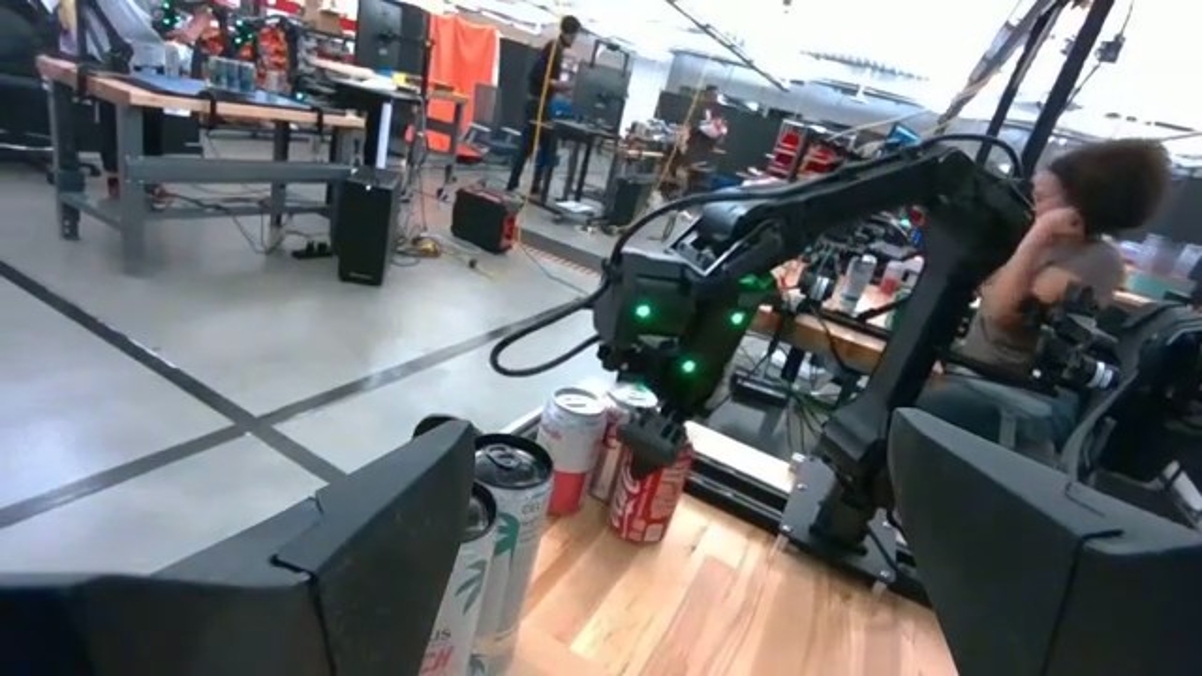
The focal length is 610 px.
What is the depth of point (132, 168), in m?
2.823
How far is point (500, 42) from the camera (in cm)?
523.4
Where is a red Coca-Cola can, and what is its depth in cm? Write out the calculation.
Position in the image: (645, 500)
Edge pixels: (614, 482), (680, 497)
Size in pixels = sqrt((680 - 614)^2 + (497 - 482)^2) = 68 px
Physical size ≈ 7.0 cm
Depth = focal length * physical size / size in pixels = 610 * 7.0 / 68 = 62.8 cm
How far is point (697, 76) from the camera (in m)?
5.176
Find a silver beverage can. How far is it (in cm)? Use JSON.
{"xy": [515, 470], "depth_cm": 35.1}
